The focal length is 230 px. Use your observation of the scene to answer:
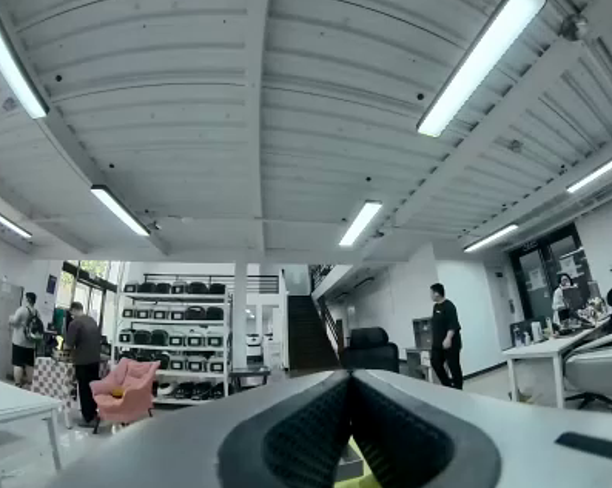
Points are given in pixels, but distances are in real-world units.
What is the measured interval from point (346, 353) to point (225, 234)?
287.8 cm

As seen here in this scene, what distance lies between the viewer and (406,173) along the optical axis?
2.436 metres

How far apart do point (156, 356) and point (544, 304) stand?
25.057ft

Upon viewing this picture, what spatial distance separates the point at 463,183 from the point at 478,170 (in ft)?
0.959

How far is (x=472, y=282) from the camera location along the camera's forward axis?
12.882 feet

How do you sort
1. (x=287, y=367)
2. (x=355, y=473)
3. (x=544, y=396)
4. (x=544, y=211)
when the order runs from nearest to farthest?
(x=355, y=473) → (x=544, y=396) → (x=544, y=211) → (x=287, y=367)

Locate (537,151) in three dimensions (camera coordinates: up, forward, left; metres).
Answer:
(1.141, 1.804, -2.583)

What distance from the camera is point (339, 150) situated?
2.176 meters

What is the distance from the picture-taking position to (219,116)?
70.97 inches

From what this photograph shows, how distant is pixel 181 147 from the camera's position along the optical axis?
208.0 centimetres

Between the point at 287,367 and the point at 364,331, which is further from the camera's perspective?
the point at 287,367

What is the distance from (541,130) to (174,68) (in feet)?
10.822

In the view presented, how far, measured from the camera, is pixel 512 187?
2449 mm

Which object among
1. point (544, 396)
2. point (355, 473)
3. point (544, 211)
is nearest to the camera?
point (355, 473)

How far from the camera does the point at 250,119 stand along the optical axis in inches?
64.66

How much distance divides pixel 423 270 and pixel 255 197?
138.22 inches

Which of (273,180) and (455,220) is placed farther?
(455,220)

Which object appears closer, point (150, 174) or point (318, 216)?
point (150, 174)

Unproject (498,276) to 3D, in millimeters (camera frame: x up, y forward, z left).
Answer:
(-688, 4095, -4272)

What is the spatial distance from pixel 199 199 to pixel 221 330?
196.1 cm

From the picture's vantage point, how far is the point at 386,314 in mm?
5314

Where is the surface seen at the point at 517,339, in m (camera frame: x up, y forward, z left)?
(-0.978, 1.675, -2.133)

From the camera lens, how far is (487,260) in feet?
13.721
